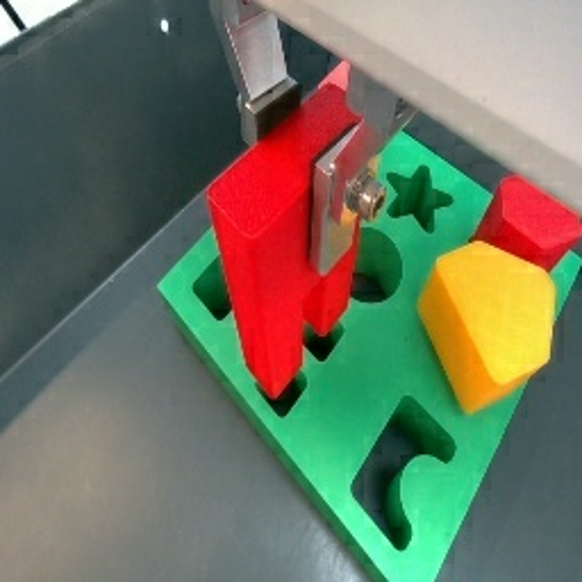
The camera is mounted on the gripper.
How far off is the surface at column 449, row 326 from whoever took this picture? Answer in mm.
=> 207 millimeters
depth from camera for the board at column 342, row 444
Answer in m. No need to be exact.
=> 0.22 meters
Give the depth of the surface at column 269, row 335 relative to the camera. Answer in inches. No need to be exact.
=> 6 inches
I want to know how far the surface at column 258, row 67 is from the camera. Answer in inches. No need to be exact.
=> 5 inches
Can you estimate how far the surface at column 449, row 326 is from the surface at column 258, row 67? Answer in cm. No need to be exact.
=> 15 centimeters
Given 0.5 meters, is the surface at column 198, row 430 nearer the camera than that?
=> yes
